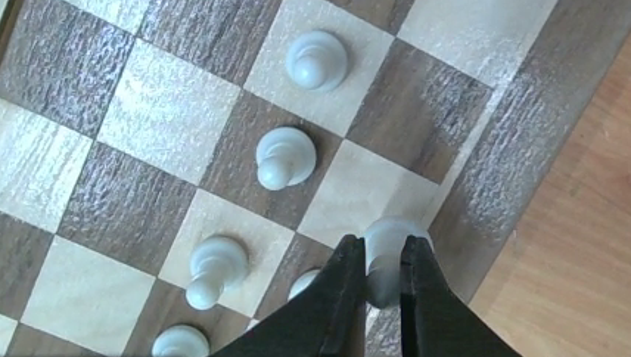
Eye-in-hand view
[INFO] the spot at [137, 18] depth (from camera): 7 inches
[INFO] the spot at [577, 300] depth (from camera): 8 inches
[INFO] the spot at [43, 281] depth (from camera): 8 inches
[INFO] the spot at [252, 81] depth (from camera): 7 inches
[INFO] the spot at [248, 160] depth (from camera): 7 inches
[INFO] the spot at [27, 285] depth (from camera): 8 inches
